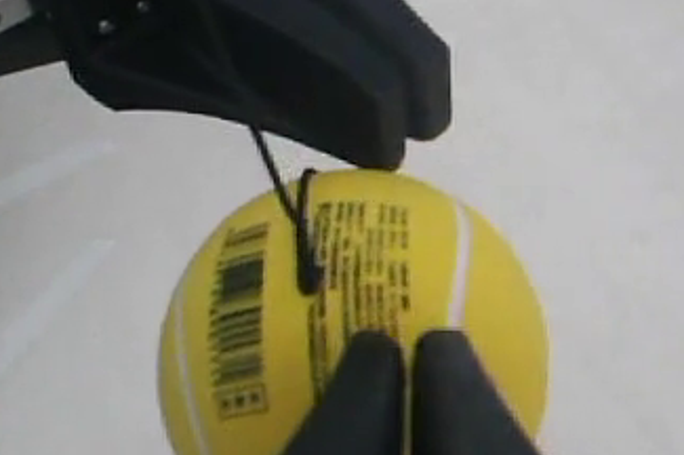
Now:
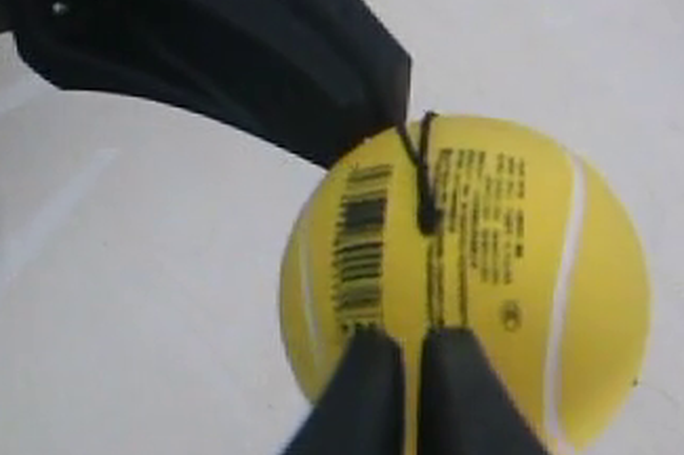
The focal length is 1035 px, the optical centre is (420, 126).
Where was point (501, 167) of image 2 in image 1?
moved
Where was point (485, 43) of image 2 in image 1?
[466, 146]
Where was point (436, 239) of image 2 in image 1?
moved
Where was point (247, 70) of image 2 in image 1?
moved
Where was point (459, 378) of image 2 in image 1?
on the gripper
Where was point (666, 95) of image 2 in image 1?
[635, 205]
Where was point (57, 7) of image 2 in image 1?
moved
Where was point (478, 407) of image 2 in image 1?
on the gripper
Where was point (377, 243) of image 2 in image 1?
moved
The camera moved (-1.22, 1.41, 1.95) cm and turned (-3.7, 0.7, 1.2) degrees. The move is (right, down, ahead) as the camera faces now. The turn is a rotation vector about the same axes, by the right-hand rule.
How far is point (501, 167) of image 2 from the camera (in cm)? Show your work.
In image 1: it moved, so can't triangulate
Depth by eye ≈ 13.6 cm
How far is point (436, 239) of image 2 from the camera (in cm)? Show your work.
In image 1: it moved, so can't triangulate
Depth by eye ≈ 13.0 cm
